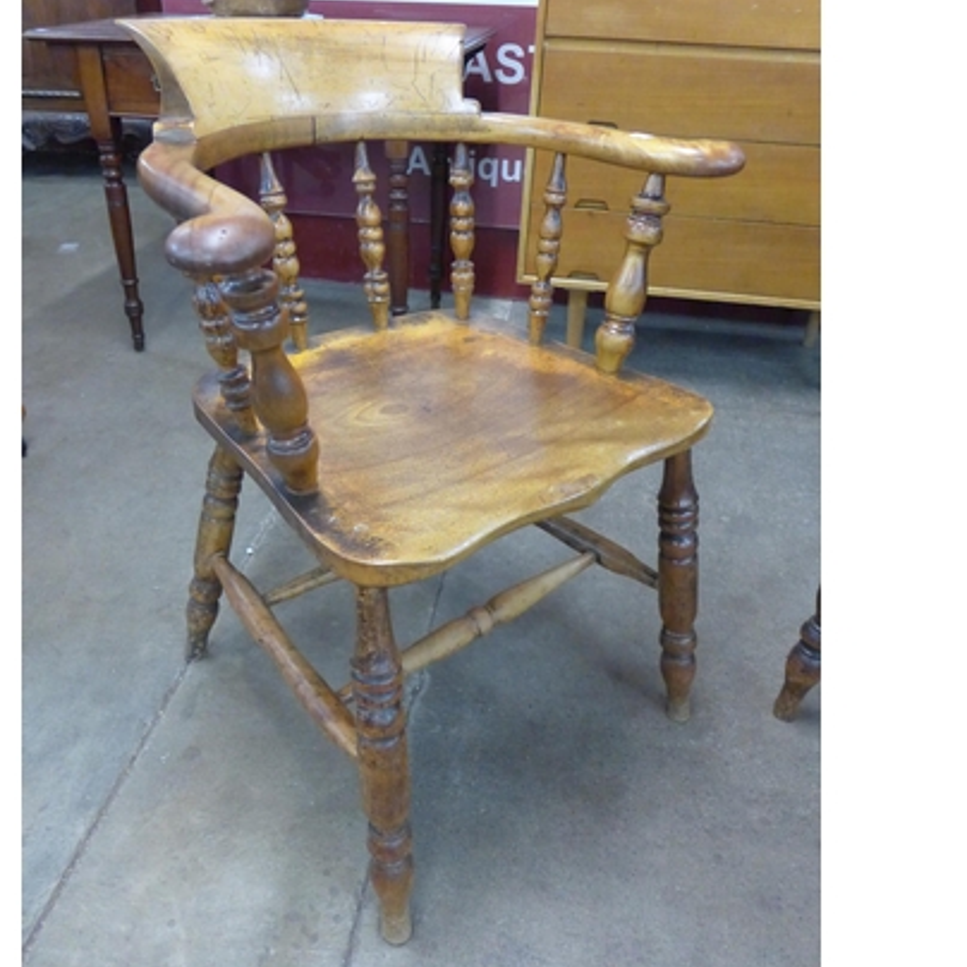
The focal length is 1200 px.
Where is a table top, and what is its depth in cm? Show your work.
Pixel: (123, 37)
Opposite edges: (27, 32), (491, 37)
Apparent size = √((491 − 27)² + (37 − 32)²) = 464 px
Physical size ≈ 83.1 cm
Distance from the camera = focal length × physical size / apparent size = 1200 × 83.1 / 464 = 214.9 cm
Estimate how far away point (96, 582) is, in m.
1.786
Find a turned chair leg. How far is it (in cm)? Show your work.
Pixel: (384, 762)
Opposite edges: (369, 590), (396, 944)
Apparent size = √((396 − 369)² + (944 − 590)²) = 355 px
Physical size ≈ 34.6 cm
Distance from the camera = focal length × physical size / apparent size = 1200 × 34.6 / 355 = 117.0 cm
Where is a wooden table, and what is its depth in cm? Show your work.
Pixel: (140, 96)
Opposite edges: (25, 34), (441, 245)
Apparent size = √((441 − 25)² + (245 − 34)²) = 466 px
Physical size ≈ 84.9 cm
Distance from the camera = focal length × physical size / apparent size = 1200 × 84.9 / 466 = 218.6 cm
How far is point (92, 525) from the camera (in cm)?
192.5
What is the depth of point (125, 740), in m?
1.510
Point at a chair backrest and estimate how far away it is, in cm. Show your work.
Pixel: (357, 108)
Opposite edges: (142, 166), (736, 171)
Apparent size = √((736 − 142)² + (171 − 166)²) = 594 px
Physical size ≈ 66.5 cm
Distance from the camera = focal length × physical size / apparent size = 1200 × 66.5 / 594 = 134.3 cm
